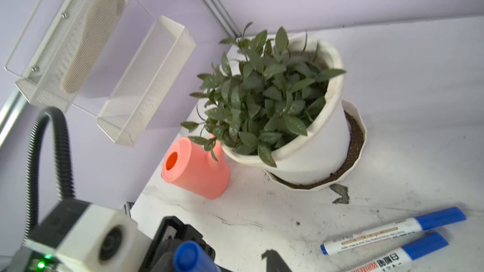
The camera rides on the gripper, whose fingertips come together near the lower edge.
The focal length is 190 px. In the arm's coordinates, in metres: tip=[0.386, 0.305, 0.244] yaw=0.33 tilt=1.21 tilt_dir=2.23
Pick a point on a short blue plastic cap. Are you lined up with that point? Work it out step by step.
Short blue plastic cap: pixel (434, 242)
Going straight down, the gripper lands at: (215, 260)
Offset right in the image ≈ 0.106 m
Offset up in the image ≈ 0.026 m
Image right, in the arm's axes = (cos(yaw), sin(yaw)) = (cos(0.33), sin(0.33)) = (0.946, 0.324)
Image up, in the arm's axes = (-sin(yaw), cos(yaw)) = (-0.324, 0.946)
Move = offset right × image right + offset up × image up = 0.106 × (0.946, 0.324) + 0.026 × (-0.324, 0.946) = (0.092, 0.059) m
Target = tip + move = (0.386, 0.305) + (0.092, 0.059) = (0.478, 0.364) m
Distance to move = √(0.092² + 0.059²) = 0.109 m
Lined up (within 0.02 m)? 0.109 ≥ 0.02, so no
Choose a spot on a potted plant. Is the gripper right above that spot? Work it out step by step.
Potted plant: pixel (275, 120)
Going straight down, the gripper lands at: (215, 260)
Offset right in the image ≈ 0.028 m
Offset up in the image ≈ 0.121 m
Image right, in the arm's axes = (cos(yaw), sin(yaw)) = (cos(0.33), sin(0.33)) = (0.946, 0.324)
Image up, in the arm's axes = (-sin(yaw), cos(yaw)) = (-0.324, 0.946)
Move = offset right × image right + offset up × image up = 0.028 × (0.946, 0.324) + 0.121 × (-0.324, 0.946) = (-0.013, 0.124) m
Target = tip + move = (0.386, 0.305) + (-0.013, 0.124) = (0.373, 0.429) m
Distance to move = √((-0.013)² + 0.124²) = 0.125 m
Lined up (within 0.02 m)? 0.125 ≥ 0.02, so no
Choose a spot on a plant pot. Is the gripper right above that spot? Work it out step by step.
Plant pot: pixel (312, 156)
Going straight down, the gripper lands at: (215, 260)
Offset right in the image ≈ 0.038 m
Offset up in the image ≈ 0.112 m
Image right, in the arm's axes = (cos(yaw), sin(yaw)) = (cos(0.33), sin(0.33)) = (0.946, 0.324)
Image up, in the arm's axes = (-sin(yaw), cos(yaw)) = (-0.324, 0.946)
Move = offset right × image right + offset up × image up = 0.038 × (0.946, 0.324) + 0.112 × (-0.324, 0.946) = (0.000, 0.118) m
Target = tip + move = (0.386, 0.305) + (0.000, 0.118) = (0.386, 0.423) m
Distance to move = √(0.000² + 0.118²) = 0.118 m
Lined up (within 0.02 m)? 0.118 ≥ 0.02, so no
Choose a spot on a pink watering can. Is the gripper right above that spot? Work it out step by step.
Pink watering can: pixel (191, 169)
Going straight down, the gripper lands at: (215, 260)
Offset right in the image ≈ -0.161 m
Offset up in the image ≈ 0.167 m
Image right, in the arm's axes = (cos(yaw), sin(yaw)) = (cos(0.33), sin(0.33)) = (0.946, 0.324)
Image up, in the arm's axes = (-sin(yaw), cos(yaw)) = (-0.324, 0.946)
Move = offset right × image right + offset up × image up = -0.161 × (0.946, 0.324) + 0.167 × (-0.324, 0.946) = (-0.206, 0.106) m
Target = tip + move = (0.386, 0.305) + (-0.206, 0.106) = (0.180, 0.411) m
Distance to move = √((-0.206)² + 0.106²) = 0.232 m
Lined up (within 0.02 m)? 0.232 ≥ 0.02, so no
